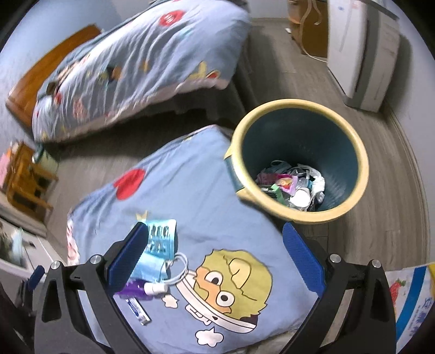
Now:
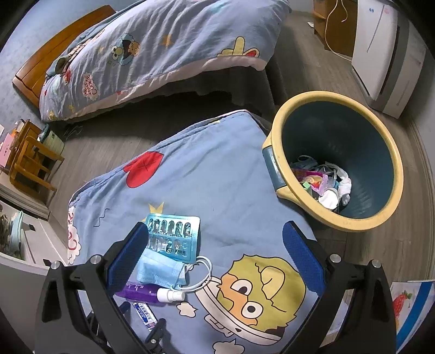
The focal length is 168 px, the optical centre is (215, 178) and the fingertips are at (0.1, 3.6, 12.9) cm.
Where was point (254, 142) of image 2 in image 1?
[219, 154]
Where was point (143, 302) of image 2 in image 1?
[133, 297]
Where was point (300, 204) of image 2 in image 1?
[256, 203]
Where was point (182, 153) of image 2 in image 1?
[161, 168]
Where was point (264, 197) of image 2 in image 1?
[227, 200]
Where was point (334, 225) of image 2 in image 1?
[298, 220]
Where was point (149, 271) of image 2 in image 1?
[137, 268]
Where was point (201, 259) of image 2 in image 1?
[178, 256]
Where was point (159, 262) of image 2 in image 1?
[145, 259]
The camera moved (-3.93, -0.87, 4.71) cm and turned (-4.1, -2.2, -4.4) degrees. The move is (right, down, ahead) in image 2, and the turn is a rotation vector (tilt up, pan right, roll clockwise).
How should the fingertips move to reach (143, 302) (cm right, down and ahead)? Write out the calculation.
Same point in image 1: (133, 297)
Lens distortion: significant, but it mostly cancels in the depth
With the camera's turn undone = (133, 297) rotated by (4.1, 2.2, 4.4) degrees = (136, 272)
Shift in y = 272 - 302 = -30 px
Pixels from centre = 272 - 178 = 94 px
Depth = (focal length * move down - pixels from centre * move ahead) / shift = (168 * (-0.87) - 94 * 4.71) / (-30) = (-146.16 - 442.74) / (-30) = -588.9 / (-30) = 19.6 cm
Right of the camera: about -11.6 cm
Down from the camera: about 20.0 cm
From the fingertips = (right, down, depth) - fingertips = (-11.6, 20.0, 19.6) - (0.1, 3.6, 12.9) = (-11.7, 16.4, 6.7) cm
If I closed now, would that point be between the fingertips? no
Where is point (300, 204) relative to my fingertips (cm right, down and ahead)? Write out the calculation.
Same point in image 1: (256, 203)
Lens distortion: too large to triangulate
Depth by eye: about 19.1 cm
Right of the camera: about 10.7 cm
Down from the camera: about 3.3 cm
From the fingertips = (right, down, depth) - fingertips = (10.7, 3.3, 19.1) - (0.1, 3.6, 12.9) = (10.6, -0.3, 6.2) cm
If I closed now, would that point be between the fingertips? no
